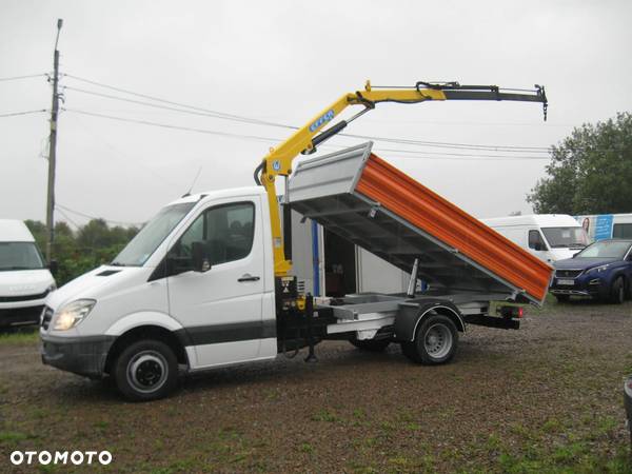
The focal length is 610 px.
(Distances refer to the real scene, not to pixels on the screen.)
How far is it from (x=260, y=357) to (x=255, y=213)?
68.9 inches

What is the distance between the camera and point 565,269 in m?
16.0

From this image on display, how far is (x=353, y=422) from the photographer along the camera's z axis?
19.2 feet

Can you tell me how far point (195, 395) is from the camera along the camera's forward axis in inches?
280

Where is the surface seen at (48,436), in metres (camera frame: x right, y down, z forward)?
(-2.50, 1.87, 5.72)

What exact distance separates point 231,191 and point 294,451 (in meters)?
3.43

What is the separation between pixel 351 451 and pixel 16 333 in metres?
10.9

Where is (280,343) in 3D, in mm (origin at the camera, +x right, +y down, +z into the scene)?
(-445, 1350, 7719)

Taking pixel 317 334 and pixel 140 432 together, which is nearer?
pixel 140 432

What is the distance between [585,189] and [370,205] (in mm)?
38693

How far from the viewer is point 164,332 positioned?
6.97 metres

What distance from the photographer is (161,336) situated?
275 inches

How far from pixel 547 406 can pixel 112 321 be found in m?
4.65

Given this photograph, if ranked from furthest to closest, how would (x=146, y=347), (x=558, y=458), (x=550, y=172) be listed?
(x=550, y=172), (x=146, y=347), (x=558, y=458)

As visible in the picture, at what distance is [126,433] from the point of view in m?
5.74

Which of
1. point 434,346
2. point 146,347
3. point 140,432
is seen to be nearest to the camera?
point 140,432

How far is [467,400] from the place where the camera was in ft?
21.4

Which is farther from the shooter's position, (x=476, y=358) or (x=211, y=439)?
(x=476, y=358)

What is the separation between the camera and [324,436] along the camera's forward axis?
5.48 metres

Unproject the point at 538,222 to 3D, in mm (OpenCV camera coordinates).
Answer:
(6797, -434, 18656)

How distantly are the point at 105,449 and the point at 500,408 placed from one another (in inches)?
150

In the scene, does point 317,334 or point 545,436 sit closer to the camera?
point 545,436

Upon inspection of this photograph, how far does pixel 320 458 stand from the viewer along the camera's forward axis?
4.98 metres
